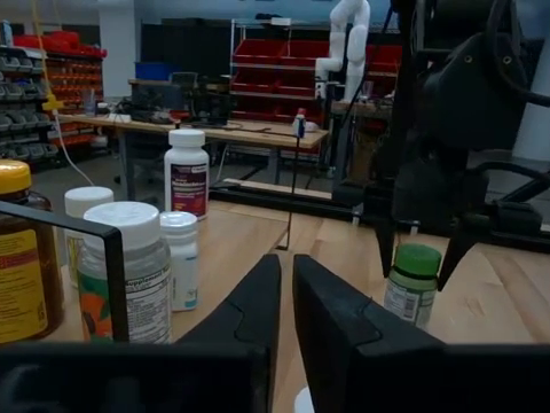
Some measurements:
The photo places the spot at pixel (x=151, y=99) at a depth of 291.4 centimeters.
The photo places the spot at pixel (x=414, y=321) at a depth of 38.9 centimeters.
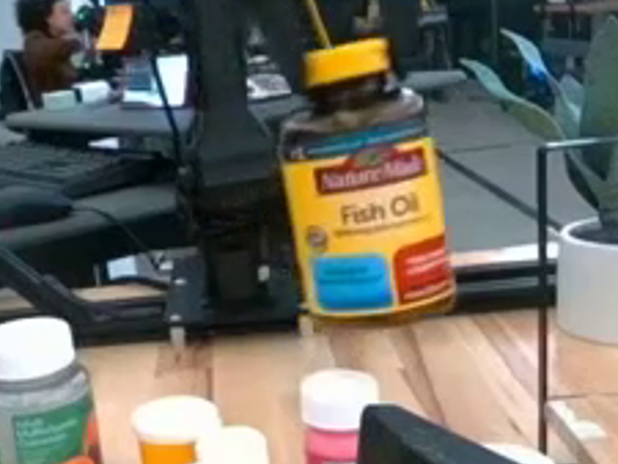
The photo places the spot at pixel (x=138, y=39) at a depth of 139.6 centimeters.
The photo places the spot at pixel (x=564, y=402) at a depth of 50.7 centimeters.
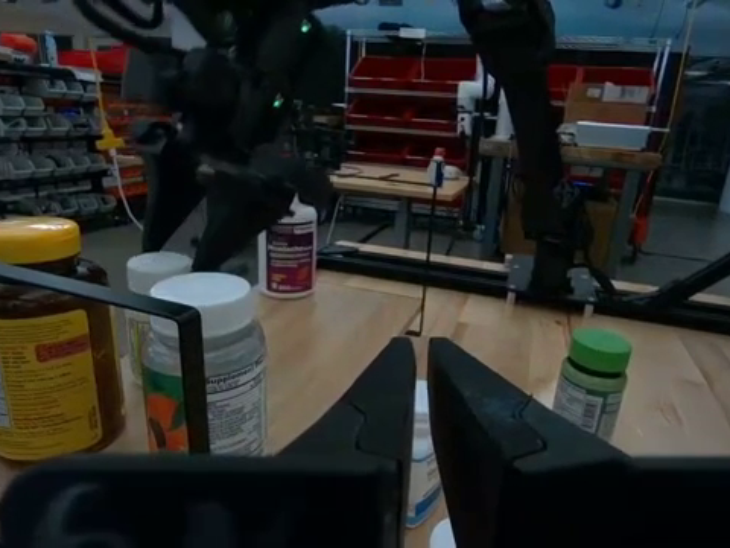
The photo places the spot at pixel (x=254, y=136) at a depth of 34.3 centimeters.
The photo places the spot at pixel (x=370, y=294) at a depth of 59.2 centimeters.
